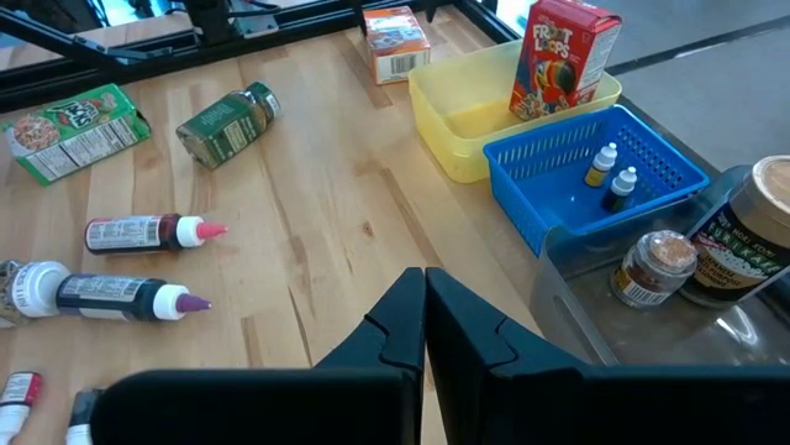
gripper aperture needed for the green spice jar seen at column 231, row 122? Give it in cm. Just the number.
5.5
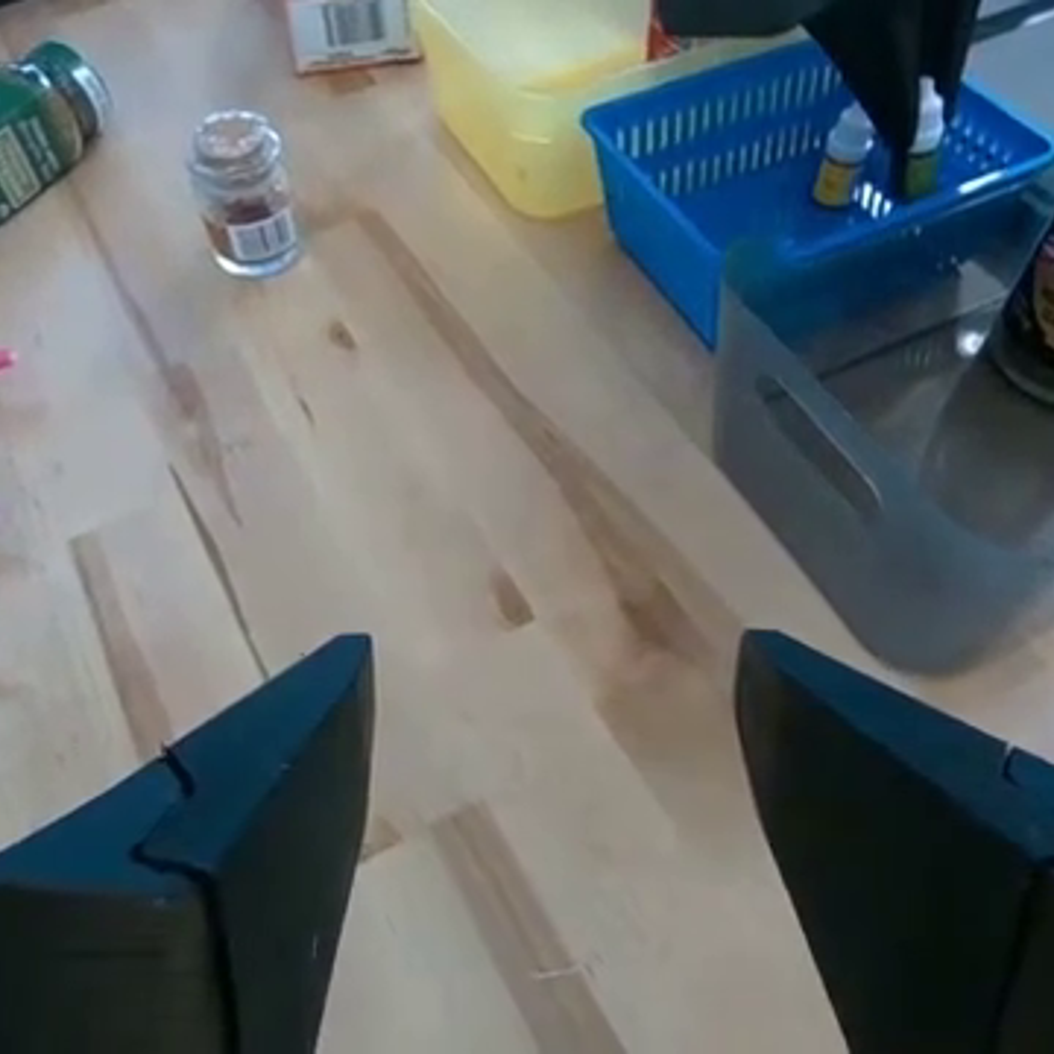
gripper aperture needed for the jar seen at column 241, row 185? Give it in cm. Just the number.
3.6
